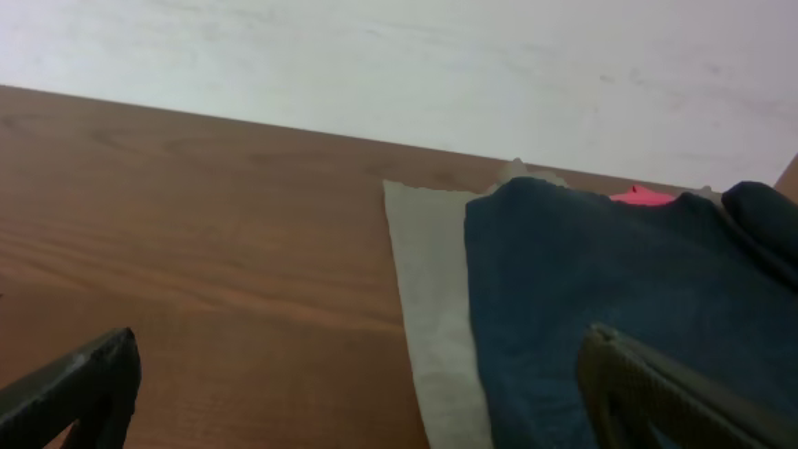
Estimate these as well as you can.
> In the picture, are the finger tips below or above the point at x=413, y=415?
above
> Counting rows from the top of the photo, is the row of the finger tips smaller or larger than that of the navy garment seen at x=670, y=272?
larger
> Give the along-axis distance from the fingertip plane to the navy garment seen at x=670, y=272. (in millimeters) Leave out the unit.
237
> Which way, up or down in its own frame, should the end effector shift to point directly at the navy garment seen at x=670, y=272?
down
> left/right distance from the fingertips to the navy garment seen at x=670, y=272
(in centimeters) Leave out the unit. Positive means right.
+25.9
